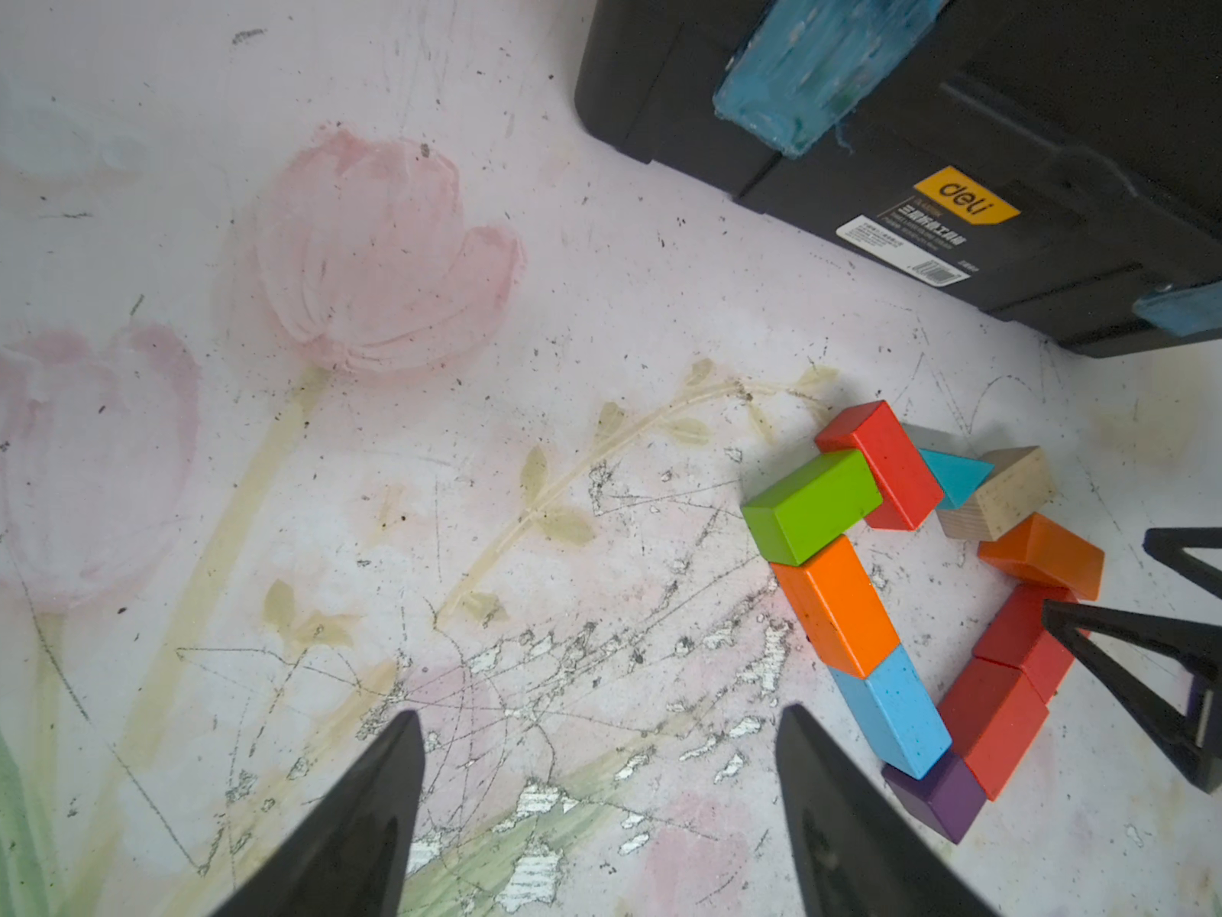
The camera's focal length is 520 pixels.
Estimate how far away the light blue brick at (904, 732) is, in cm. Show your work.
True span ≈ 5.6 cm
Opposite edges: (873, 671), (926, 774)
Apparent span = √((926 − 873)² + (774 − 671)²) = 116 px
Depth = focal length × true span / apparent span = 520 × 5.6 / 116 = 25.1 cm
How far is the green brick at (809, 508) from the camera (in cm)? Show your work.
True span ≈ 6.7 cm
Opposite edges: (756, 545), (870, 468)
Apparent span = √((870 − 756)² + (545 − 468)²) = 138 px
Depth = focal length × true span / apparent span = 520 × 6.7 / 138 = 25.2 cm
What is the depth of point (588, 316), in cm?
25.7
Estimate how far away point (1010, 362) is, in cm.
33.9
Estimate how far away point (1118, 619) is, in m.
0.234
